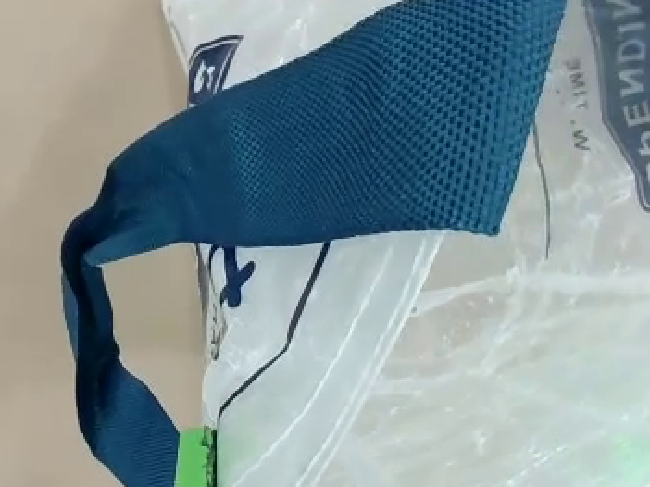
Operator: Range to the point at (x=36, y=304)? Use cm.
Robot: about 34.5 cm
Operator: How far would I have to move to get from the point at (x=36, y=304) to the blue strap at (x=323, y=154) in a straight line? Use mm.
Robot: about 296 mm
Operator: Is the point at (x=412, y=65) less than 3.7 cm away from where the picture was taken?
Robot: no
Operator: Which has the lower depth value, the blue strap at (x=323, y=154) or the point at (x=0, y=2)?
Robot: the blue strap at (x=323, y=154)
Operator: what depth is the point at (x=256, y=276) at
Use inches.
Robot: about 4.7 in
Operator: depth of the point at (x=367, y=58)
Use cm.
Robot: about 9.0 cm
